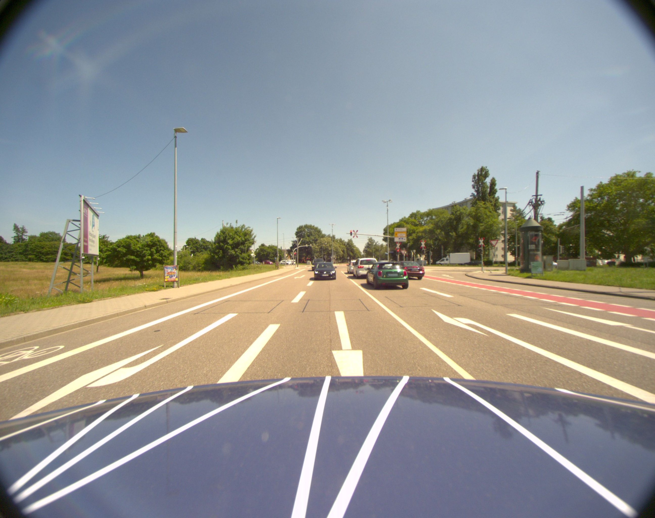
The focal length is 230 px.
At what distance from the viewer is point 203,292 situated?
11989 millimetres

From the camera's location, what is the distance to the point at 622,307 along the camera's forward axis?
794 cm

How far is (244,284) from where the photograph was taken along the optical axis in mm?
16614

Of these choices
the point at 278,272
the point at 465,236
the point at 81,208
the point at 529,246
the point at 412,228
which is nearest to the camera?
the point at 81,208

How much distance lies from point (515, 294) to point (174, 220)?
696 inches

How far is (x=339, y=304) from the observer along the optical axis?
8631 mm

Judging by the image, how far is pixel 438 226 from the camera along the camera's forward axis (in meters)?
66.0

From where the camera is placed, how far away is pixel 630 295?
10275mm

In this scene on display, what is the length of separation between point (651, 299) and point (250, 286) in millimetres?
19245

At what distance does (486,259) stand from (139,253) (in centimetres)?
7443

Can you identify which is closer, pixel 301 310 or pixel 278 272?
pixel 301 310

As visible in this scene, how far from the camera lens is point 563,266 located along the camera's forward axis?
78.0 ft

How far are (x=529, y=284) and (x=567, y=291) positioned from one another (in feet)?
8.63

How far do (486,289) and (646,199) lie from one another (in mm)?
63006

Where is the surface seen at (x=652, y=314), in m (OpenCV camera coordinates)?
(9.77, 1.59, 6.95)

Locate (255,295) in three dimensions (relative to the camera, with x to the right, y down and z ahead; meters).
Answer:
(-3.66, 1.68, 11.48)

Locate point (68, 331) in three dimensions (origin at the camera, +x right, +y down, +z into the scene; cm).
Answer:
(-618, 165, 545)

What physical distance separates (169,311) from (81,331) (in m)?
2.28

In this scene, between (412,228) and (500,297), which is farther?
(412,228)

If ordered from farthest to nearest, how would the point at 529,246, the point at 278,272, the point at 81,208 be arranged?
1. the point at 278,272
2. the point at 529,246
3. the point at 81,208

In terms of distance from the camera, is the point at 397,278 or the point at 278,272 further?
the point at 278,272

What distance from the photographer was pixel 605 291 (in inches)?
450

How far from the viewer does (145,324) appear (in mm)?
6276
